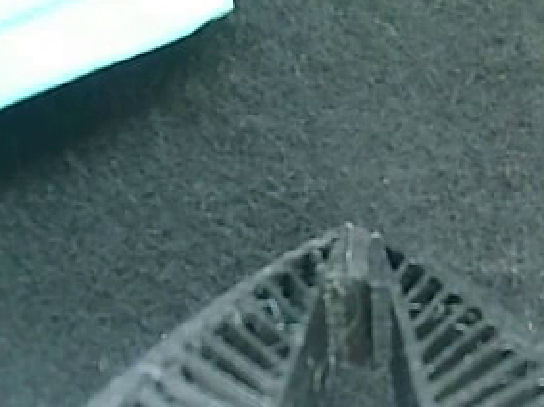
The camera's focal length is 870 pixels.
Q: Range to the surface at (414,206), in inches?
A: 5.8in
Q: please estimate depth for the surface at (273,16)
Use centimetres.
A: 15.4cm
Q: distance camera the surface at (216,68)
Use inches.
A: 6.1in
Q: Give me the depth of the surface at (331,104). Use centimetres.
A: 15.2cm
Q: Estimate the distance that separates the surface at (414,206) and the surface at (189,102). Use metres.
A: 0.044m
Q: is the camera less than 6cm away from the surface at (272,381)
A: no
